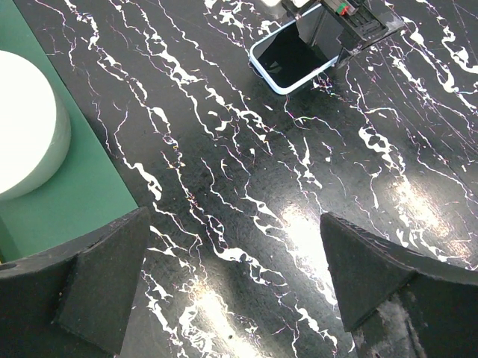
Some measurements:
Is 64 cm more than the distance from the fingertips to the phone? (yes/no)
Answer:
yes
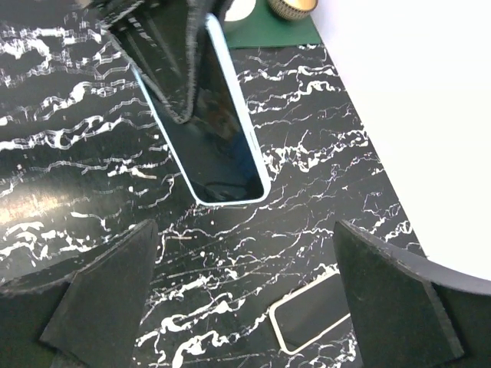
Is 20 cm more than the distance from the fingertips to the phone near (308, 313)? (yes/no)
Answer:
no
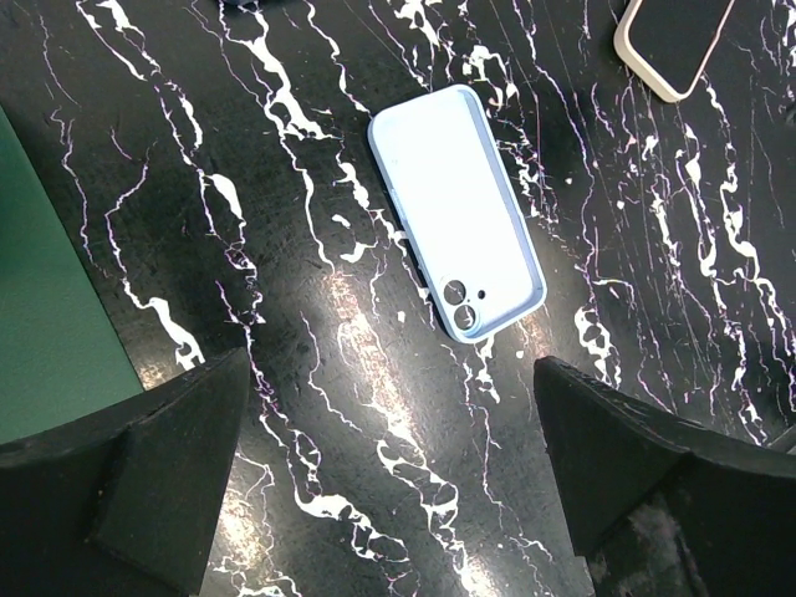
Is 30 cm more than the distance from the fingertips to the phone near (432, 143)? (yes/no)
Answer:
yes
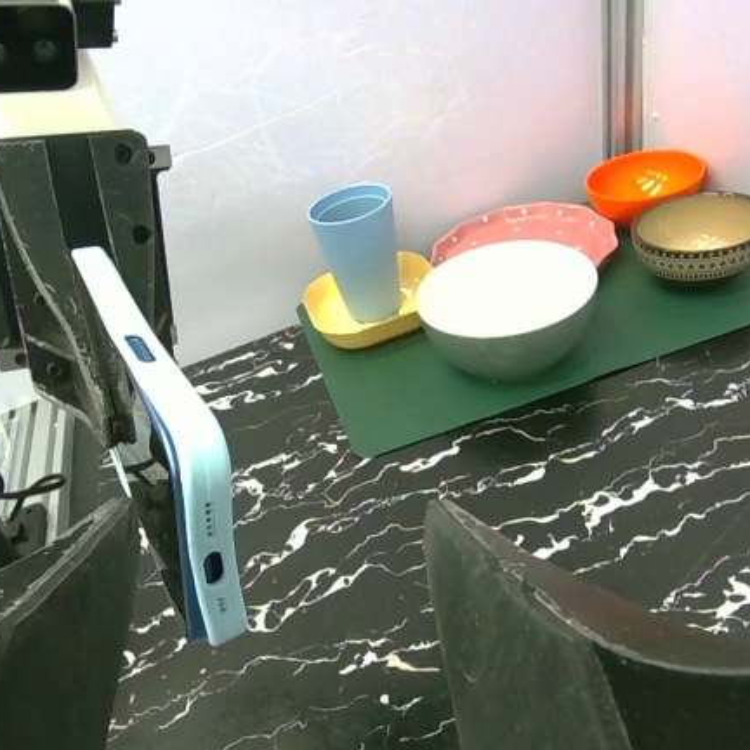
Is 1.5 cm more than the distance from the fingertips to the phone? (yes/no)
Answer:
no
